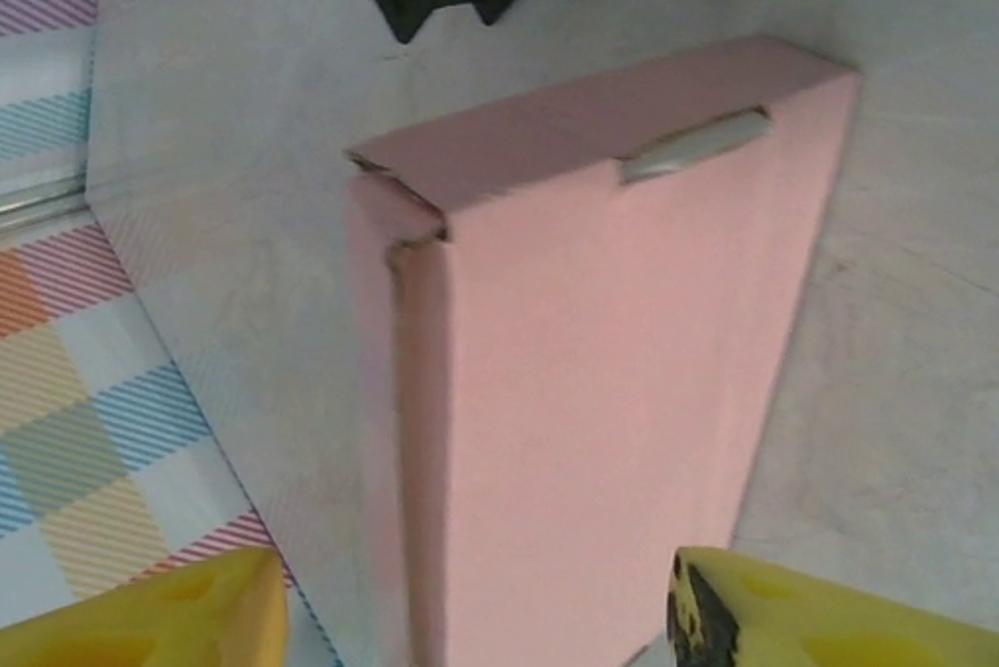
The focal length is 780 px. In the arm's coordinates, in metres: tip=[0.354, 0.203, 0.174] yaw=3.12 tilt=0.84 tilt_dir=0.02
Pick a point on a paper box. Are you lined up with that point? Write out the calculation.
Paper box: at (583, 252)
Going straight down, the gripper lands at: (966, 227)
Error right in the picture: about -0.036 m
Error up in the picture: about 0.012 m, after correcting for the viewing angle (in raw pixels, the point is below the landing spot)
Picture right, in the arm's axes = (cos(yaw), sin(yaw)) = (cos(3.12), sin(3.12)) = (-1.000, 0.022)
Picture up, in the arm's axes = (-sin(yaw), cos(yaw)) = (-0.022, -1.000)
Move = error right * picture right + error up * picture up = -0.036 * (-1.000, 0.022) + 0.012 * (-0.022, -1.000) = (0.036, -0.013) m
New position = tip + move = (0.354, 0.203) + (0.036, -0.013) = (0.390, 0.190) m
Length of the move = sqrt(0.036^2 + (-0.013)^2) = 0.038 m
Lined up (within 0.02 m)? 0.038 >= 0.02, so no
